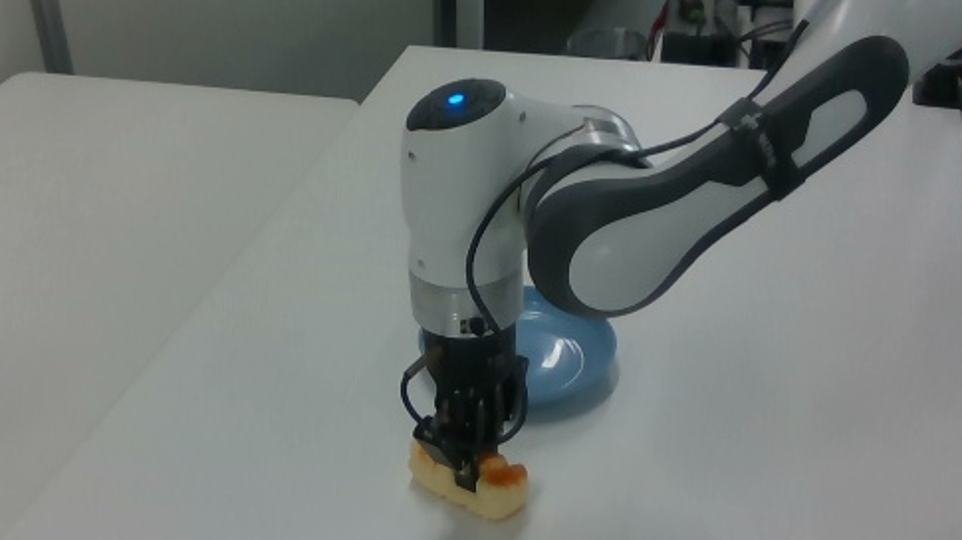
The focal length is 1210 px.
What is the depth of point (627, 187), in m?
0.77
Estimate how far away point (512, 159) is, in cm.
83.5
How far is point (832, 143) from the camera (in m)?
0.75
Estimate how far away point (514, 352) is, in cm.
95.1
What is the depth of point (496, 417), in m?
1.01
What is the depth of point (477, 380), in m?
0.94
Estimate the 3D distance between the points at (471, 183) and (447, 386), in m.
0.19
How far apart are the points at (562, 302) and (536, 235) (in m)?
0.05
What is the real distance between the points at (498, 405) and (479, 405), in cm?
3.9
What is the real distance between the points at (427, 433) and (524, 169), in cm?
22.8
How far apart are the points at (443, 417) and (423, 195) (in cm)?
20.2
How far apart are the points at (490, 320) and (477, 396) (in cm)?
9.4
